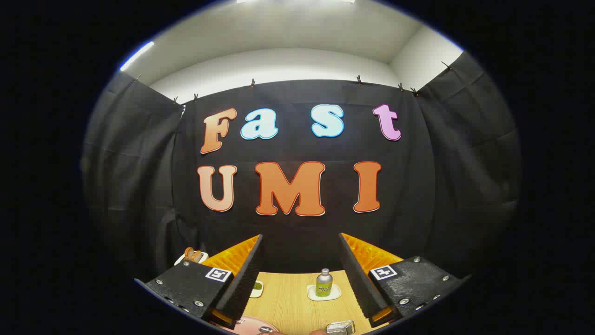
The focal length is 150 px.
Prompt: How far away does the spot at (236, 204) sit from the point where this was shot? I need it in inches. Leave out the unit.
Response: 30.5

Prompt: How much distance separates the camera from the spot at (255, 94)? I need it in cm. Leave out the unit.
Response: 86.4

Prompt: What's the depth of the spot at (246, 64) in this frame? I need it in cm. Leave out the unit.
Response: 96.2

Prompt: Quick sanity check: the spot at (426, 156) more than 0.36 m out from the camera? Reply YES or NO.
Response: YES

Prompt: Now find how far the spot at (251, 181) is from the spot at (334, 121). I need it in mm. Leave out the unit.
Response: 598

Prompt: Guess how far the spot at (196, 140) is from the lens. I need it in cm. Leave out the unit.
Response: 83.5

